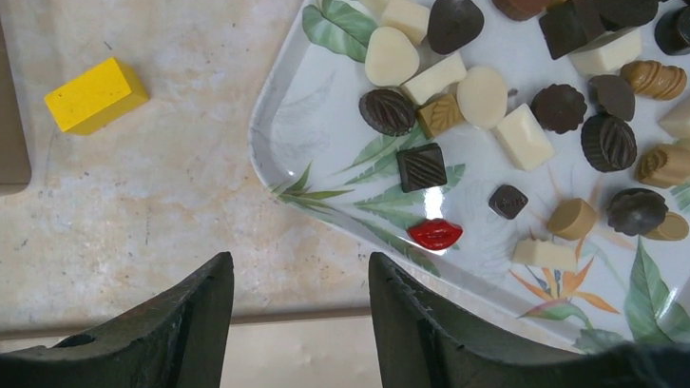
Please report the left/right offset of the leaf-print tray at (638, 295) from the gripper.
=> Right: 21.6 cm.
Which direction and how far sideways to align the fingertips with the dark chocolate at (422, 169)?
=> Right: 7.0 cm.
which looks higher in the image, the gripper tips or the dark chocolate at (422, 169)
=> The dark chocolate at (422, 169).
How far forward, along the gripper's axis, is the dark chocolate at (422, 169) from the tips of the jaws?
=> 9.3 cm.
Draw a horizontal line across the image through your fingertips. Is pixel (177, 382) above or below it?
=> Below.
